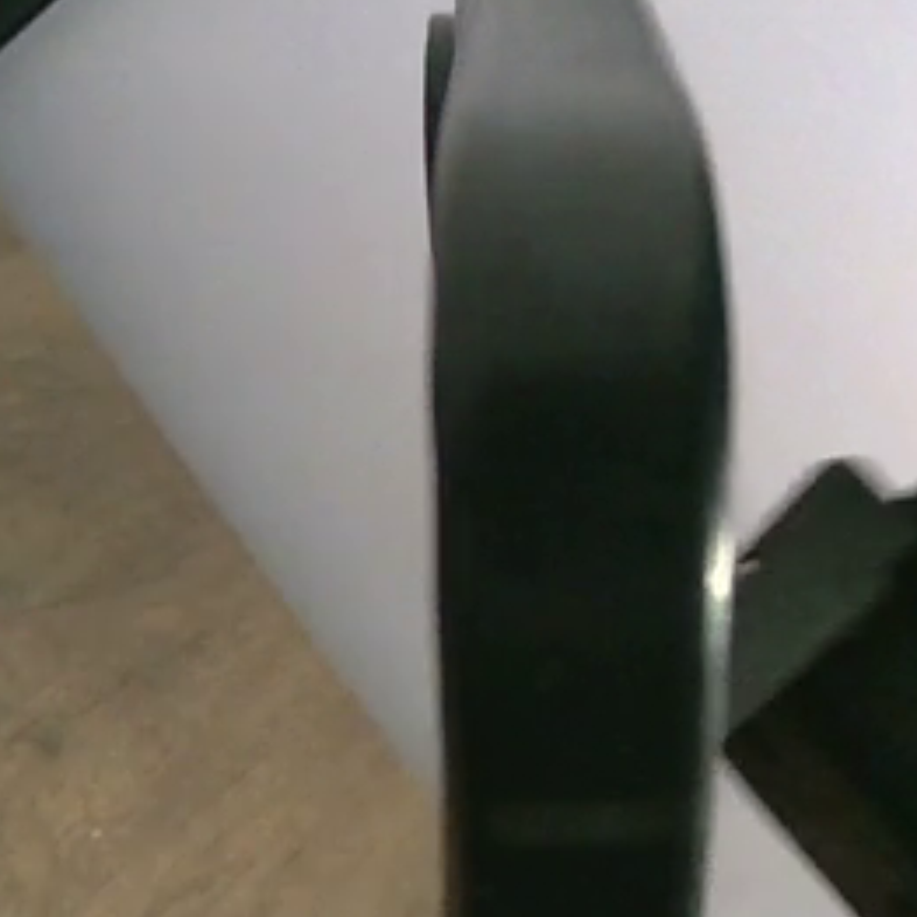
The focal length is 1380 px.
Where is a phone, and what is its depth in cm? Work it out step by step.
Position in the image: (582, 666)
Opposite edges: (439, 690), (722, 686)
Span in the image = sqrt((722 - 439)**2 + (690 - 686)**2) = 283 px
True span ~ 1.0 cm
Distance = focal length * true span / span in the image = 1380 * 1.0 / 283 = 4.9 cm
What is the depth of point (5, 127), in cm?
76.7
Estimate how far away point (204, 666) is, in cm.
65.1
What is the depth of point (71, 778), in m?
0.527
